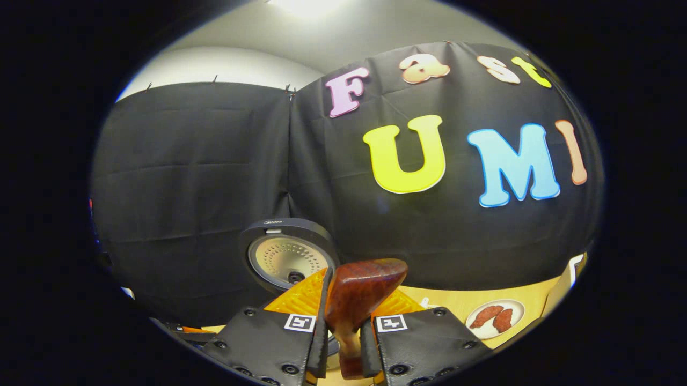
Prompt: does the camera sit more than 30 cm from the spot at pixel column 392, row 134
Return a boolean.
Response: True

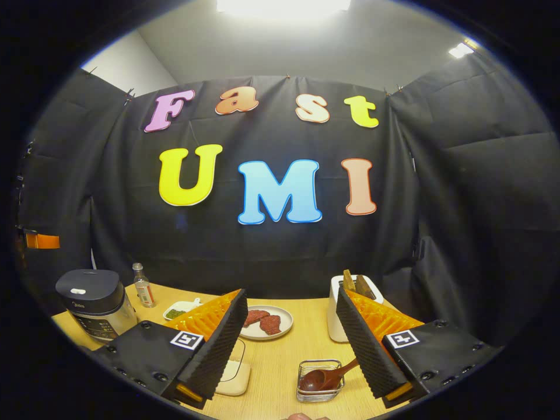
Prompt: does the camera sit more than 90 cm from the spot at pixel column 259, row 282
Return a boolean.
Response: False

